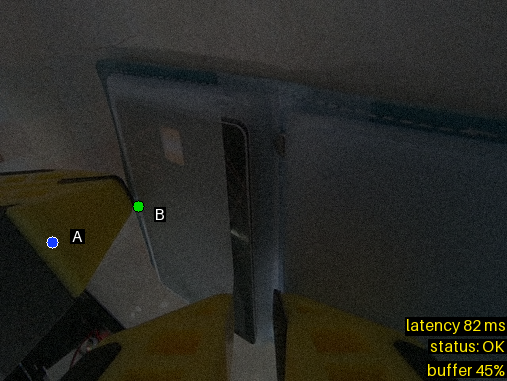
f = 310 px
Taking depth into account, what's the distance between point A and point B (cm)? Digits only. 3.4
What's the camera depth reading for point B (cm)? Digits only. 12.5
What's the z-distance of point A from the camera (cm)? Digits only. 9.7
